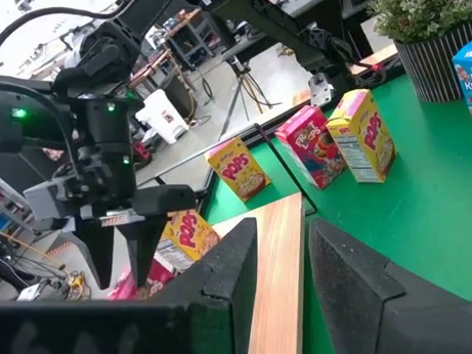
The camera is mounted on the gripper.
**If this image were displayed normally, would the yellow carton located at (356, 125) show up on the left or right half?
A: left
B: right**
B: right

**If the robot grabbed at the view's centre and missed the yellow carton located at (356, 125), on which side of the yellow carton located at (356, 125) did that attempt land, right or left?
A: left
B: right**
A: left

